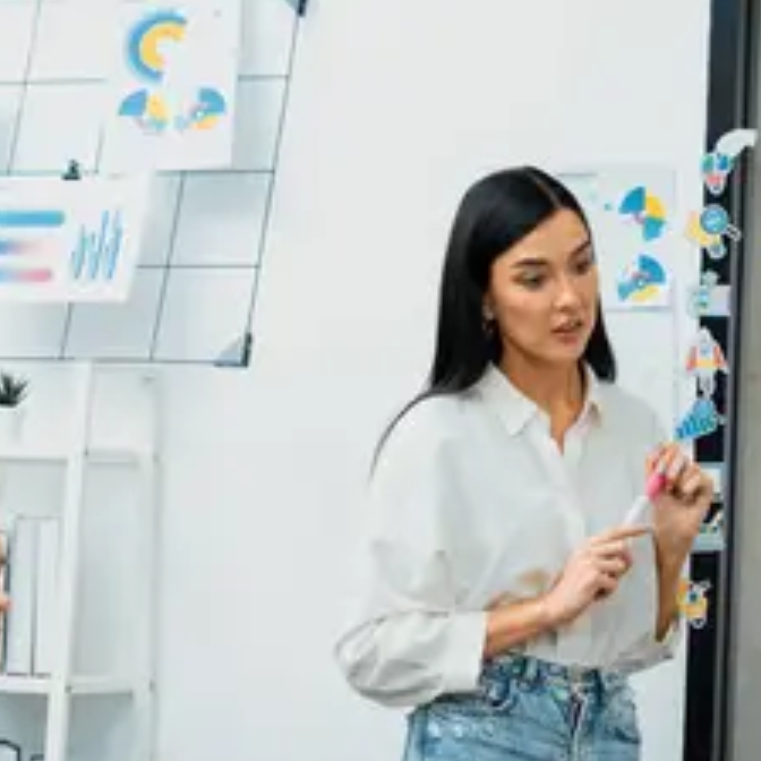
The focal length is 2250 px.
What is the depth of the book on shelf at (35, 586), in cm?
384.2
